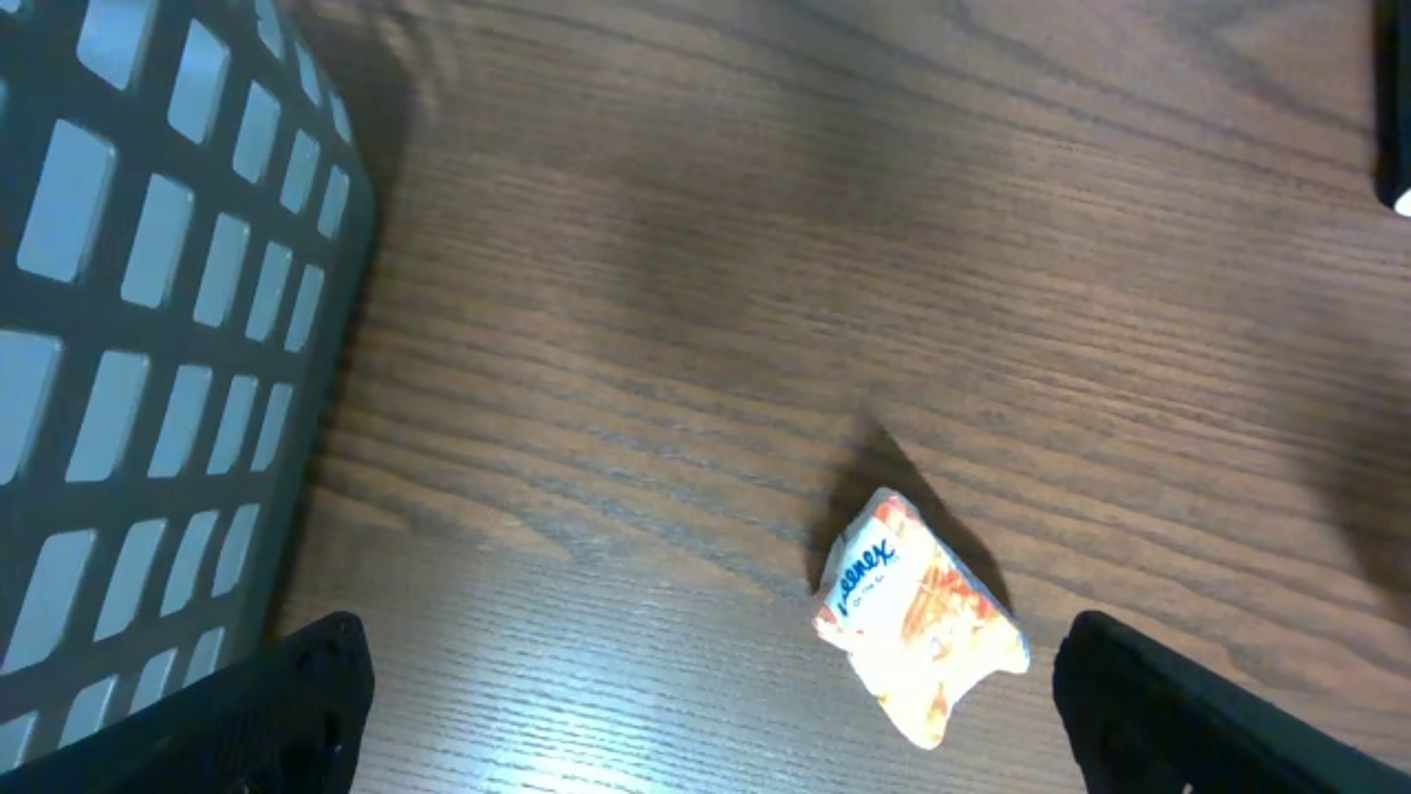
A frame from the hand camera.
Q: More than 8 cm wide: is that true of the snack?
A: No
